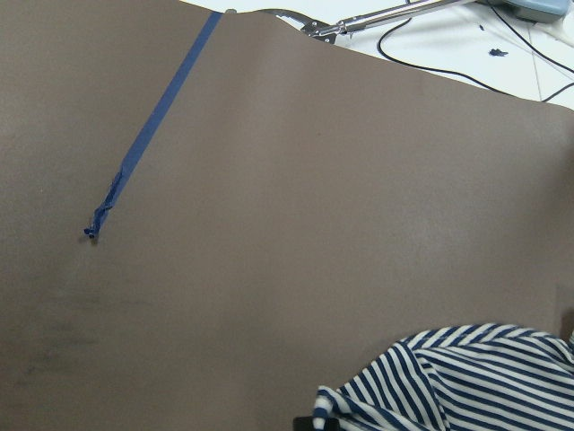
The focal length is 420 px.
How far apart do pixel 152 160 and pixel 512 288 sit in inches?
10.27

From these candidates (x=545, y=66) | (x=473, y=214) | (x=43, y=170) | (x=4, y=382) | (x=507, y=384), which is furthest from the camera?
(x=545, y=66)

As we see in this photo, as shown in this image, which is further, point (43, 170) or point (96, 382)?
point (43, 170)

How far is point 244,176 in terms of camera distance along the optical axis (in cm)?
29.7

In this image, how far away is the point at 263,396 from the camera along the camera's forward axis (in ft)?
0.727

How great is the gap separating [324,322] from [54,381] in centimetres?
14.6

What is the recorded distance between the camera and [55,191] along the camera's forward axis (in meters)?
0.268

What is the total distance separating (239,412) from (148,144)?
190 millimetres

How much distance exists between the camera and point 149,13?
37.6 centimetres

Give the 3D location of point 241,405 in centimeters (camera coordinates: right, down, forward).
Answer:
(-2.4, 9.8, 21.8)

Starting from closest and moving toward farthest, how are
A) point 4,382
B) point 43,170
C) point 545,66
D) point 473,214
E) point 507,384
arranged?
point 4,382, point 507,384, point 43,170, point 473,214, point 545,66

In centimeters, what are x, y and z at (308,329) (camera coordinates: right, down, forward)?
(1.2, 6.6, 24.5)

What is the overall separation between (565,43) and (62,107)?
733mm

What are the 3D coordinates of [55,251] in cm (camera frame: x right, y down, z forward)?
(-13.7, 2.0, 24.7)

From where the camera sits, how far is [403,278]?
271 millimetres

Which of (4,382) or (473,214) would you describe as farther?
(473,214)

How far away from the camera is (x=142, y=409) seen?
0.210 metres

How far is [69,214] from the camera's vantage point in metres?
0.261

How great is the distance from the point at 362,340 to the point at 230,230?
0.107m

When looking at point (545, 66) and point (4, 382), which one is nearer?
point (4, 382)

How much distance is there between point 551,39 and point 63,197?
29.19 inches

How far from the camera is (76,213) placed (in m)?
0.262

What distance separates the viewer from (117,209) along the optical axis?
0.268 m
